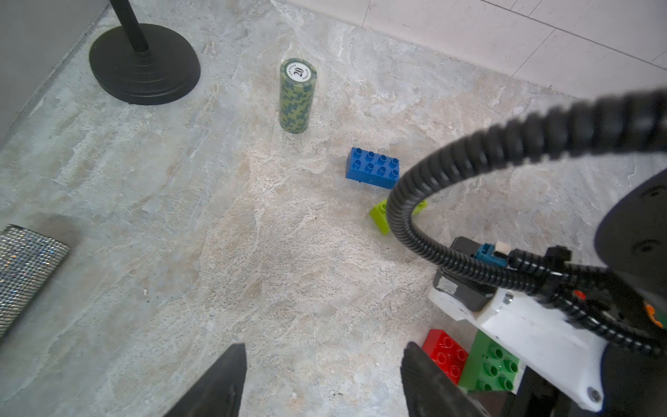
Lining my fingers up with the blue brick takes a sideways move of 6.0 centimetres to the right.
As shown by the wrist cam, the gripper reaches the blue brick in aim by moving up.
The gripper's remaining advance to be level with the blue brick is 21.0 centimetres.
